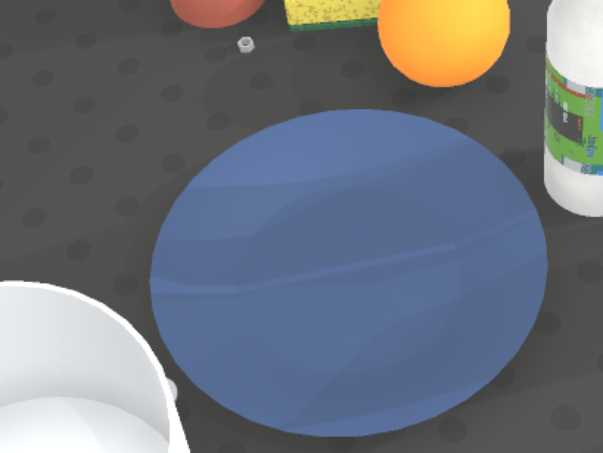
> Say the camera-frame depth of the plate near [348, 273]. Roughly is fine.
865 millimetres
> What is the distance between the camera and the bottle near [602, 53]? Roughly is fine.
762 millimetres
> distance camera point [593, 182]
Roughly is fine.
847 millimetres
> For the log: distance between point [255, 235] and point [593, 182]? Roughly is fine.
203 millimetres
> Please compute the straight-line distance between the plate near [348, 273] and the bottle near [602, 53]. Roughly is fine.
202 millimetres
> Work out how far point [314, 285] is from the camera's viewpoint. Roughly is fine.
863 millimetres
